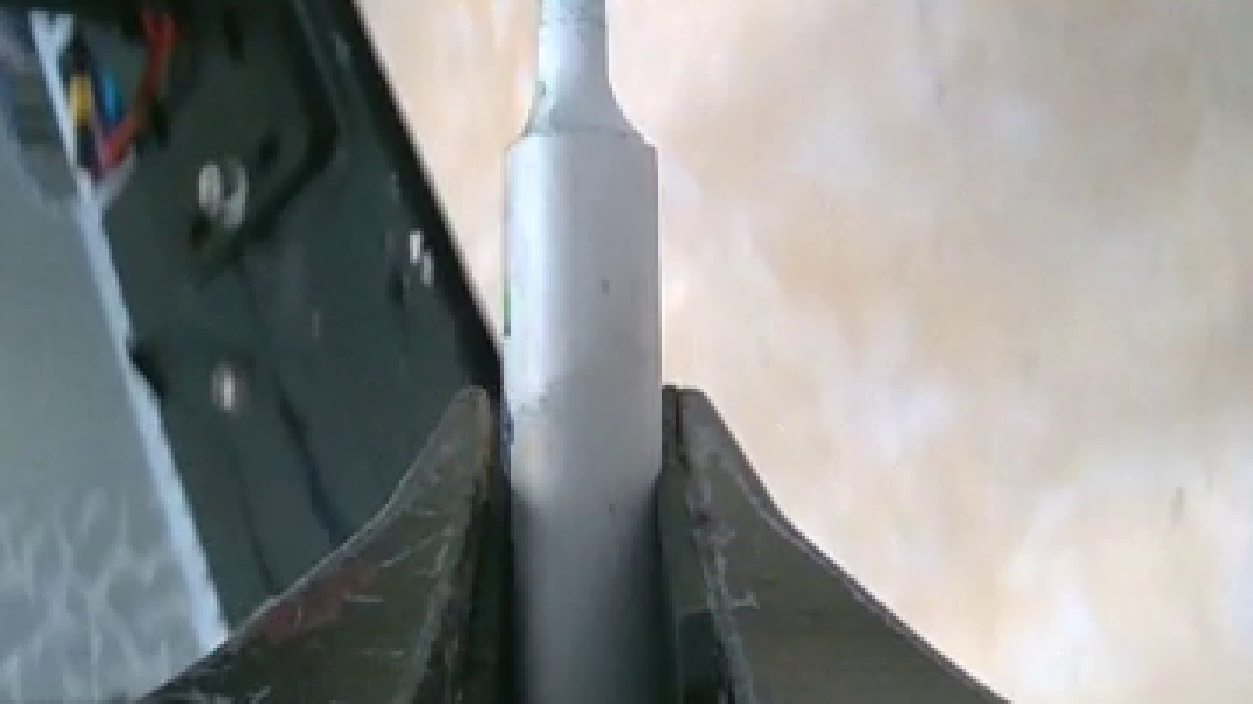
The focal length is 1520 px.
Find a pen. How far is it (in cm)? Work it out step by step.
Position in the image: (582, 278)
Edge pixels: (510, 477), (657, 475)
Apparent span = √((657 − 510)² + (477 − 475)²) = 147 px
Physical span ≈ 1.2 cm
Depth = focal length × physical span / apparent span = 1520 × 1.2 / 147 = 12.4 cm
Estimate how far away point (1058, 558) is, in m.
0.239
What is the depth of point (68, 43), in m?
0.439
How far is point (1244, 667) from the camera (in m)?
0.219
